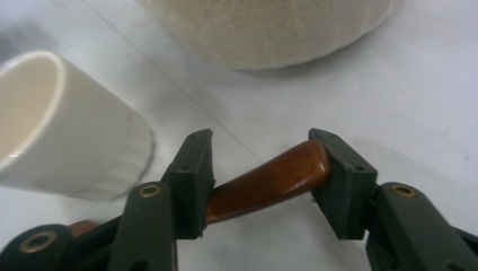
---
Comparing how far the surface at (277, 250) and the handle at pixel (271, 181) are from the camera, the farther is the surface at (277, 250).
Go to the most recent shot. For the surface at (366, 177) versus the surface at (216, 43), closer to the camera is the surface at (366, 177).
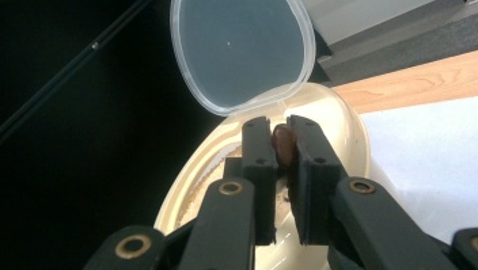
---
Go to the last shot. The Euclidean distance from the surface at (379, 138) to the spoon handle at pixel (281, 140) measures 29.4cm.
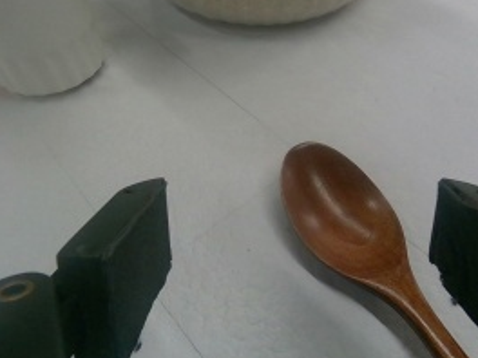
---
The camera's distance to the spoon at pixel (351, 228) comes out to 15.0cm.
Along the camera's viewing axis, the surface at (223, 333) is 14.3cm out.
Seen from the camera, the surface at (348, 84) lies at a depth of 22.5cm.
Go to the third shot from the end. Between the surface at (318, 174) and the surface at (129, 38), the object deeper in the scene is the surface at (129, 38).
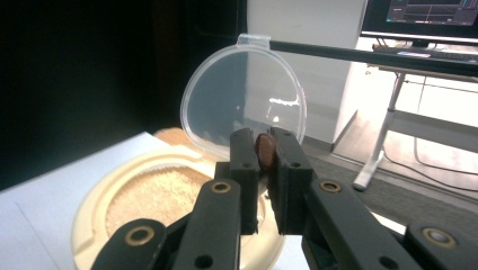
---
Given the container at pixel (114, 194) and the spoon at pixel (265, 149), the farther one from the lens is the container.
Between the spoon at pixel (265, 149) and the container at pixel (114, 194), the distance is 20.7cm.
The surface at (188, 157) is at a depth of 30.1cm.
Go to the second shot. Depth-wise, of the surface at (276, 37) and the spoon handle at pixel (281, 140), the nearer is the spoon handle at pixel (281, 140).
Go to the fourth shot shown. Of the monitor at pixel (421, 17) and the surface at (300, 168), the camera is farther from the monitor at pixel (421, 17).
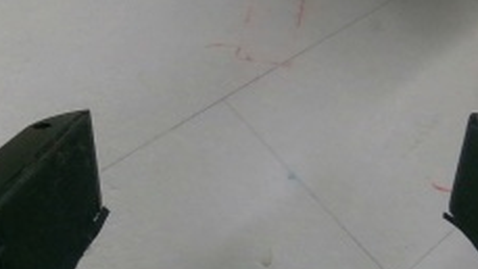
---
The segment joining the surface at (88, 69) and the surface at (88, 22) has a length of 2.7cm.
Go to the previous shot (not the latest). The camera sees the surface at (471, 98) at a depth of 164.8cm.
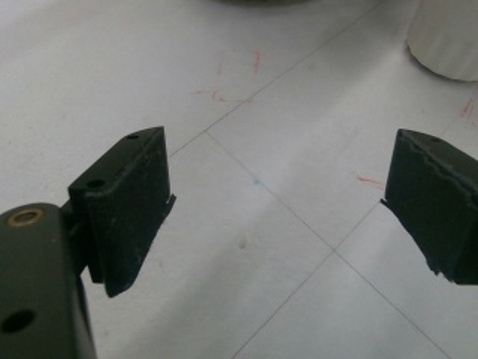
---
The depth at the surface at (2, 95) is 20.0cm.
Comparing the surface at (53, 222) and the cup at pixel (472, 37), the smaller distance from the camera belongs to the surface at (53, 222).
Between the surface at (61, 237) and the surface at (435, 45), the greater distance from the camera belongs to the surface at (435, 45).
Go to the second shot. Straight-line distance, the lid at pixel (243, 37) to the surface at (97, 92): 111.1cm.
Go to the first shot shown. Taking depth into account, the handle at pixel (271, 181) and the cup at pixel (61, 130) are 8.7cm apart.
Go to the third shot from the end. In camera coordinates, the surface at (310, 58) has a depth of 170.8cm.
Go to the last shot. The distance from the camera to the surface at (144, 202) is 9.4cm.
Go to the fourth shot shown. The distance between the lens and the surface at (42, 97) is 103.4cm.
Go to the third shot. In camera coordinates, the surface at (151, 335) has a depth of 14.5cm.
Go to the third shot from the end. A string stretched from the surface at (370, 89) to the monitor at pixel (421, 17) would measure 140.6cm.
